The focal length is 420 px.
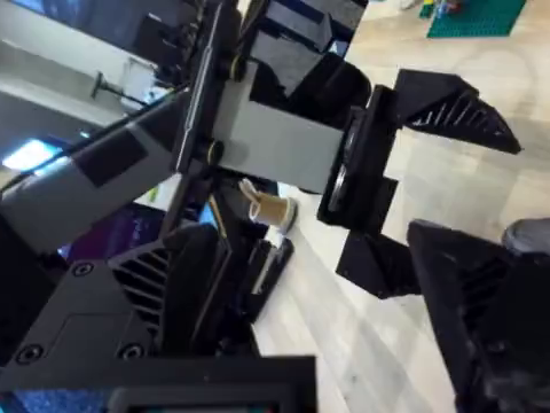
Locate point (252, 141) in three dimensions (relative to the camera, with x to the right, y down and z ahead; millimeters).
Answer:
(-17, -50, 325)

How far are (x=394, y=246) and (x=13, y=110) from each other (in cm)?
472.9

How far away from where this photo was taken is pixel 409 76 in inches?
12.26

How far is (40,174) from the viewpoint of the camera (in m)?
0.344

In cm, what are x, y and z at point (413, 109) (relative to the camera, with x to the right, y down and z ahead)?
(10.4, -7.3, 30.8)

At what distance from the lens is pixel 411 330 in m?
0.434

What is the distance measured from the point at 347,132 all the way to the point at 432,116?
67 mm

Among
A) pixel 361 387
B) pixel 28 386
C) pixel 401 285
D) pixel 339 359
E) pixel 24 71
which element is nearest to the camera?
pixel 28 386

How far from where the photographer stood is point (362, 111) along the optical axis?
325 mm

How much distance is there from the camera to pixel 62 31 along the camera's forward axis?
15.031ft

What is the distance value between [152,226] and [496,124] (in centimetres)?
165.9

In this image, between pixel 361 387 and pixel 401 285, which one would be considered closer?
pixel 401 285

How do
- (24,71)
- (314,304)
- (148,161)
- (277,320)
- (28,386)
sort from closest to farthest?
(28,386) < (148,161) < (314,304) < (277,320) < (24,71)

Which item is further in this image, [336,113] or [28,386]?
[336,113]

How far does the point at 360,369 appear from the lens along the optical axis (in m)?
0.493

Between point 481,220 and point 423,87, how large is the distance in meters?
0.162

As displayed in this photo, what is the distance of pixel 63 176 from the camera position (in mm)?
342

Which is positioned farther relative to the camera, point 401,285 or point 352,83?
point 352,83

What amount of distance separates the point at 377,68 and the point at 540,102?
0.366 m

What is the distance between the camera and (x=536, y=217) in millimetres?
338

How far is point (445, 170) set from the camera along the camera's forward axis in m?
0.462

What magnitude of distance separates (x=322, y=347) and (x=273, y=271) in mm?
238

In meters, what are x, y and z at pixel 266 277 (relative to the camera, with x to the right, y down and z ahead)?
(-0.015, 0.134, 0.806)
